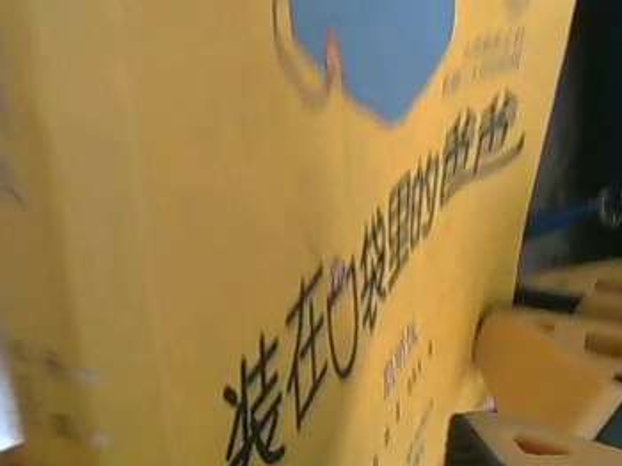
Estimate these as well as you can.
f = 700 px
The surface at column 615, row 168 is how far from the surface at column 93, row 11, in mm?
175 mm
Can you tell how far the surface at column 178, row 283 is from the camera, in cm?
6.0 cm
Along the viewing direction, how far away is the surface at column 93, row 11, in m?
0.048 m
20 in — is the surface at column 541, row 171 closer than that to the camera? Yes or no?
yes
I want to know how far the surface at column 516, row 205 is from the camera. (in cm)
17.0 cm
